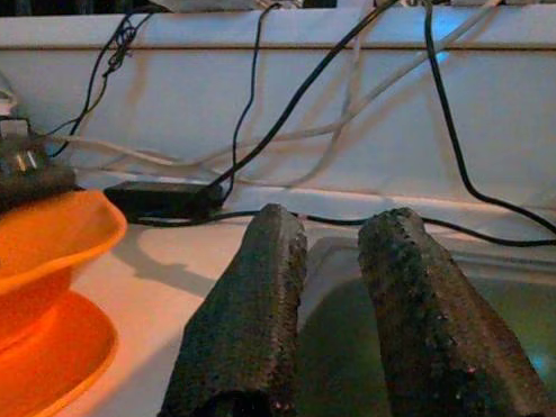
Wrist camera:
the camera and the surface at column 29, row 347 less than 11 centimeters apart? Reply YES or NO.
NO
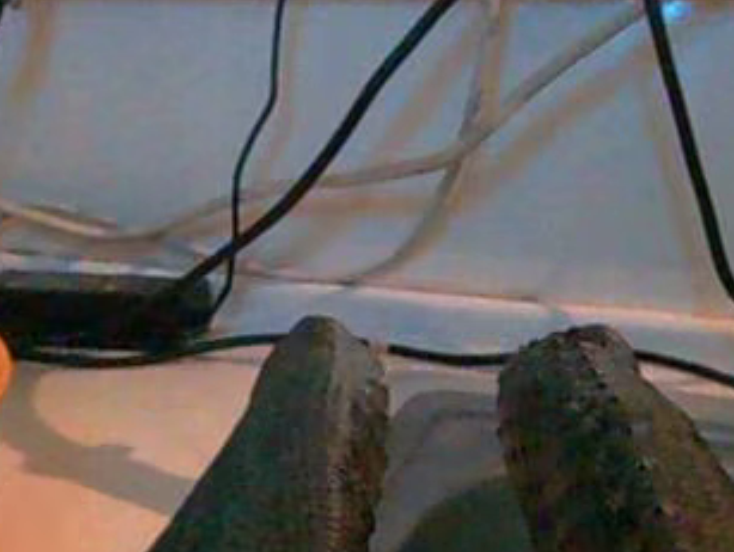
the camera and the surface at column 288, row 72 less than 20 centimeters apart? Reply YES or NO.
NO
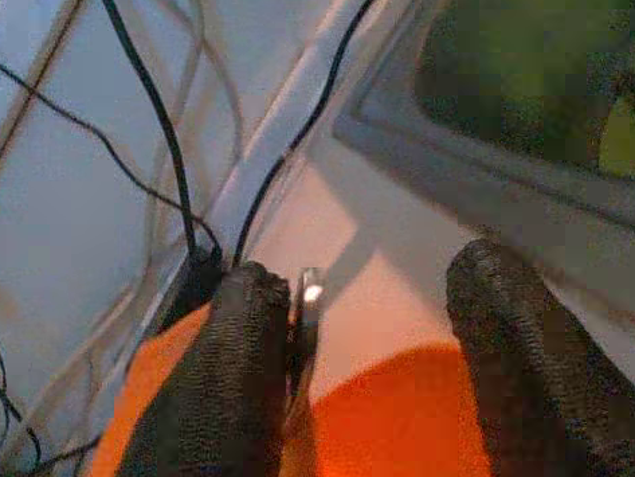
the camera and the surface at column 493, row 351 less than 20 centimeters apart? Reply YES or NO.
YES
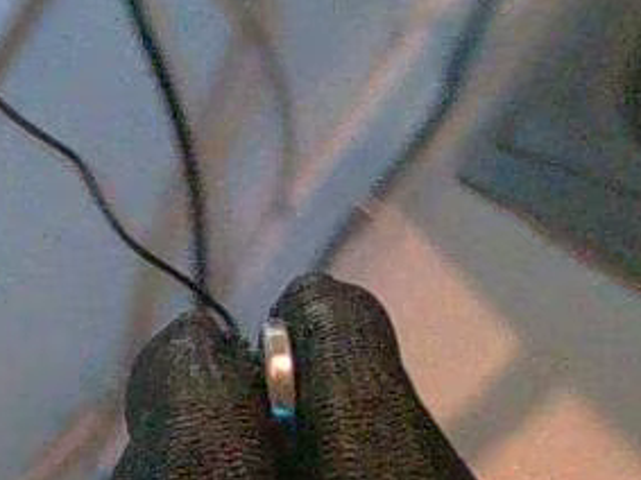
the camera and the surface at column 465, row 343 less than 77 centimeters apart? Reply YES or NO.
YES
